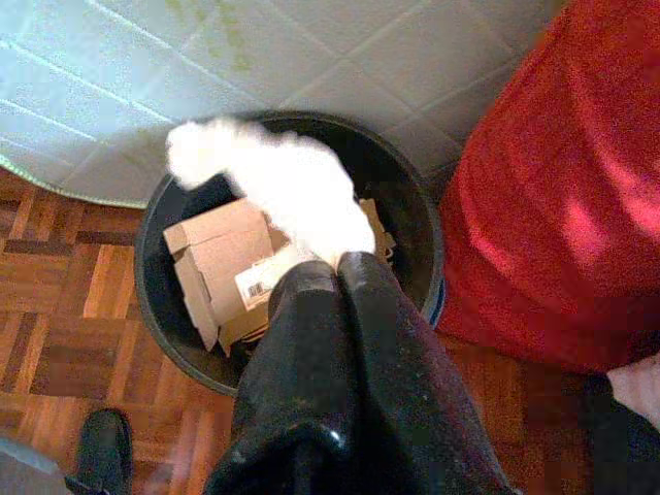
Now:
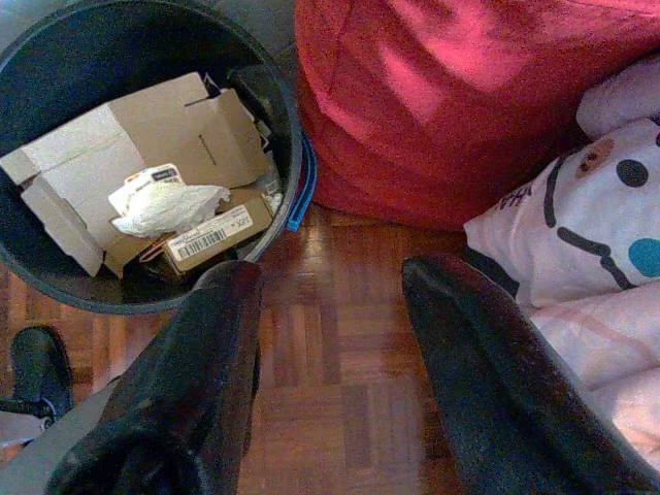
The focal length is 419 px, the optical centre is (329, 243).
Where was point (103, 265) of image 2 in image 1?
[217, 340]
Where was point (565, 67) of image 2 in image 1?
out of view
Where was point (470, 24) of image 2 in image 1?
out of view
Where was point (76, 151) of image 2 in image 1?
[220, 231]
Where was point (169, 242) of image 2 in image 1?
hidden
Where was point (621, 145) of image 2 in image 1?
out of view
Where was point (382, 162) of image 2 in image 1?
[518, 297]
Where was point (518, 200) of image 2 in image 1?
out of view
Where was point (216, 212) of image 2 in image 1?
hidden
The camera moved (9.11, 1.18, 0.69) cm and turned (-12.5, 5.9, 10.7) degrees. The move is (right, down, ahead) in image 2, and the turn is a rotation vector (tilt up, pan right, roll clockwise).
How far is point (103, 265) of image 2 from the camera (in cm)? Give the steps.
In image 1: (217, 340)
Lens distortion: small
With the camera's turn undone = (217, 340) rotated by (12.5, -5.9, -10.7) degrees = (186, 272)
Shift in x = 186 - 103 = 83 px
Pixels from centre = 186 - 329 = -143 px
Depth = (focal length * move right - pixels from centre * move ahead) / shift = (419 * 9.11 - (-143) * 0.69) / 83 = (3817.09 - (-98.67)) / 83 = 3915.76 / 83 = 47.2 cm
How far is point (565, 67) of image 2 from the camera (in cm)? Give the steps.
In image 1: out of view, so can't triangulate
Estimated depth ~ 30.2 cm
